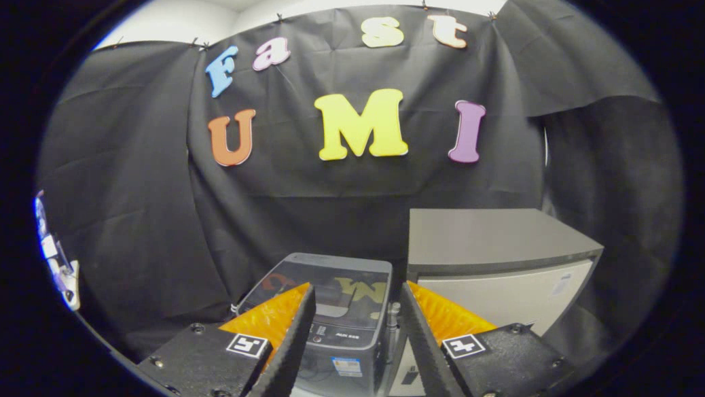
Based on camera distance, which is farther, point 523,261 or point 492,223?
point 492,223

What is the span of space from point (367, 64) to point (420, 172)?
589 mm

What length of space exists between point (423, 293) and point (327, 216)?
83.6 centimetres

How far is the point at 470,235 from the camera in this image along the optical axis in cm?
35.8

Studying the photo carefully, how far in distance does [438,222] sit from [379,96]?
25.41 inches

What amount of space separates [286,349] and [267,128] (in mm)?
1024

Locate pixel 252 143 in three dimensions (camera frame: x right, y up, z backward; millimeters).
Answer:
(-481, 298, -938)

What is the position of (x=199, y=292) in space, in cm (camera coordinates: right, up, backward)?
(-91.2, -62.8, -92.3)

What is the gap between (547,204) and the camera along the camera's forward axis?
639 millimetres

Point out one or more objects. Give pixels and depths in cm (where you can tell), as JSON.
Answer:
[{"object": "washing machine", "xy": [337, 322]}, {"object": "cabinet", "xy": [499, 258], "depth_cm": 26.1}]

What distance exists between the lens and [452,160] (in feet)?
2.644

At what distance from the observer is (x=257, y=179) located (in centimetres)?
96.7

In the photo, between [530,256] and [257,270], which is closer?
[530,256]

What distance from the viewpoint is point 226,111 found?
933 mm

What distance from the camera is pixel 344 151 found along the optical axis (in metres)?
0.870

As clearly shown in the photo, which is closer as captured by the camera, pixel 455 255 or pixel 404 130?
pixel 455 255

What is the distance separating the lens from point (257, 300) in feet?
1.669

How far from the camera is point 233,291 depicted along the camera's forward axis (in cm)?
109.6
